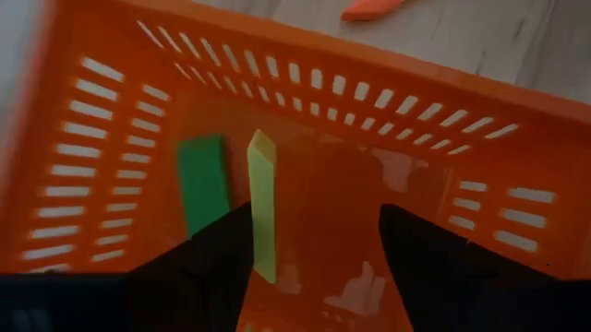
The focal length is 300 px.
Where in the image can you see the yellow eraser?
[261,203]

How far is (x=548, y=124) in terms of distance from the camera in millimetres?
75

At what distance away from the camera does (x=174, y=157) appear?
0.135 meters

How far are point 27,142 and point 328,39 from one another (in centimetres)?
9.2

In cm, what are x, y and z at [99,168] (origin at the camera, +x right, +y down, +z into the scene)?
(-7.6, 0.0, 11.3)

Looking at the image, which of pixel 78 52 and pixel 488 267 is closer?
pixel 488 267

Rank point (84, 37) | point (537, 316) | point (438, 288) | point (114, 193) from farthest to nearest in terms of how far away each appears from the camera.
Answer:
point (114, 193) > point (84, 37) > point (438, 288) > point (537, 316)

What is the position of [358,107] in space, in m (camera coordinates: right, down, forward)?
(0.021, -0.021, 0.101)

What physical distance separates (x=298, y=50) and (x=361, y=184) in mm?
68

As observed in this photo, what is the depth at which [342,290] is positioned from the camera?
128 millimetres

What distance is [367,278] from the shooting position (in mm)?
127

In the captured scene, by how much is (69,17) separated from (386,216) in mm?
116

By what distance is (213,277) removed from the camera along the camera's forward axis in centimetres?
6.4

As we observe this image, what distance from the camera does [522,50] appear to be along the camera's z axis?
0.418ft

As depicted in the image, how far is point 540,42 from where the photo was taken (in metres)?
0.127

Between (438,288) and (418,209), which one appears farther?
(418,209)

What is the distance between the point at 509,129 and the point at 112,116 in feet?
0.440

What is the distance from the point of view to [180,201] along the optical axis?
0.438 ft
